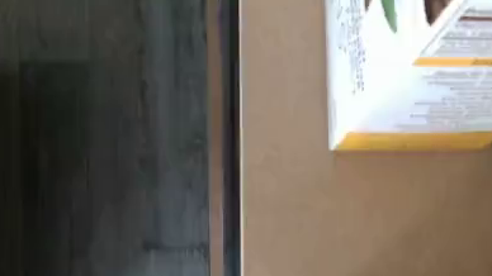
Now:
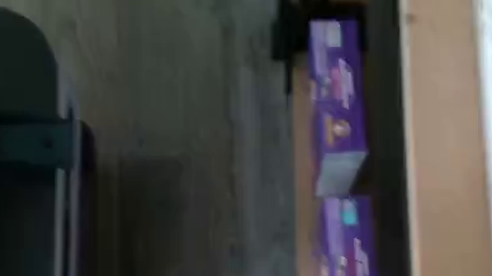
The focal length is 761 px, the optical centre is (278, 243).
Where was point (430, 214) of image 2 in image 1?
[259, 66]
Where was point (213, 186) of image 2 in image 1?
[122, 94]
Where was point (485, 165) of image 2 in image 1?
[322, 13]
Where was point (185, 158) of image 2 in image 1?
[92, 63]
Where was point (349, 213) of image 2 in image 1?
hidden
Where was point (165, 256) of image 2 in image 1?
[70, 166]
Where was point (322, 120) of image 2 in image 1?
hidden
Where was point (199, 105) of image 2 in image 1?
[107, 6]
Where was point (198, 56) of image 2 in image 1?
out of view
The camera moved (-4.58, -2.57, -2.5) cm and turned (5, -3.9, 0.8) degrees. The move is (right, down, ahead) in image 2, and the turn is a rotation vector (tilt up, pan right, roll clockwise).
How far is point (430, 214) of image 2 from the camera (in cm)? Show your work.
Same point in image 1: (259, 66)
Lens distortion: small
Corrected for the turn = (259, 66) rotated by (-5, 3.9, -0.8) degrees = (309, 135)
Parallax in x = 309 - 430 = -121 px
Pixels from centre = 309 - 278 = 31 px
Depth = (focal length * move right - pixels from centre * move ahead) / parallax = (761 * (-4.58) - 31 * (-2.5)) / (-121) = (-3485.38 - (-77.5)) / (-121) = -3407.88 / (-121) = 28.2 cm
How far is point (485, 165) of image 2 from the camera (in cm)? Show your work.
Same point in image 1: (322, 13)
Lens distortion: small
Corrected for the turn = (322, 13) rotated by (-5, 3.9, -0.8) degrees = (370, 82)
Parallax in x = 370 - 485 = -115 px
Pixels from centre = 370 - 278 = 92 px
Depth = (focal length * move right - pixels from centre * move ahead) / parallax = (761 * (-4.58) - 92 * (-2.5)) / (-115) = (-3485.38 - (-230)) / (-115) = -3255.38 / (-115) = 28.3 cm
